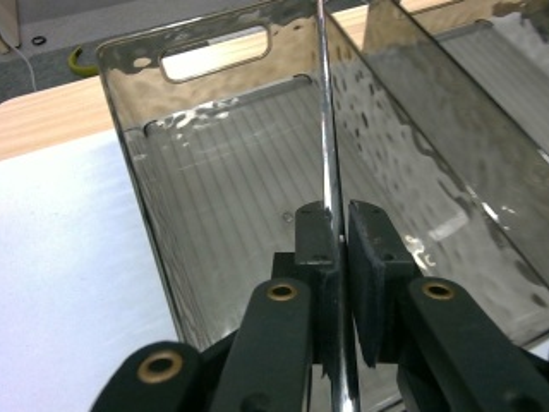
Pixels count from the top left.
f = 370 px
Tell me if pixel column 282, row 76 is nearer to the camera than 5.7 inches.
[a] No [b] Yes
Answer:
a
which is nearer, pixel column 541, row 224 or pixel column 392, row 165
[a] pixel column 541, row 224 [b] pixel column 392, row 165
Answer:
a
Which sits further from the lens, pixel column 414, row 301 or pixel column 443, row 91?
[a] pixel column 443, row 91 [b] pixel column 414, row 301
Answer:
a
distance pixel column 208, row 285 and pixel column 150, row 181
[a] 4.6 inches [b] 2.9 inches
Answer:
b
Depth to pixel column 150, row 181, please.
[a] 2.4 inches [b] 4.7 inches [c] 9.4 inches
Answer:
c
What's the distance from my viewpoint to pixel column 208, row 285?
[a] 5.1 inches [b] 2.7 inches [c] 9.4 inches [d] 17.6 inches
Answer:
c
